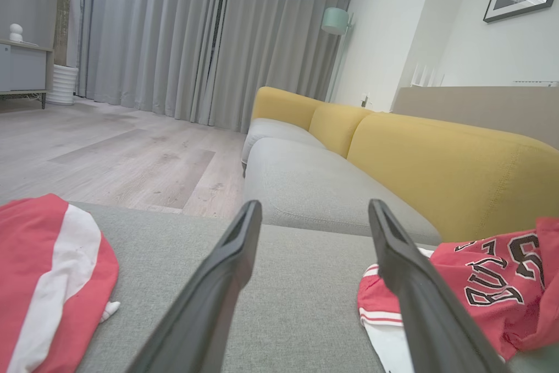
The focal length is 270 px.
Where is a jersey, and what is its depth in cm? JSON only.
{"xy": [531, 284], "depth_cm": 31.6}
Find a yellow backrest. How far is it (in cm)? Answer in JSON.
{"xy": [482, 178], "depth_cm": 78.3}
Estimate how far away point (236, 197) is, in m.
1.51
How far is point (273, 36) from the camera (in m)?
3.33
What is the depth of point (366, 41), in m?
2.63
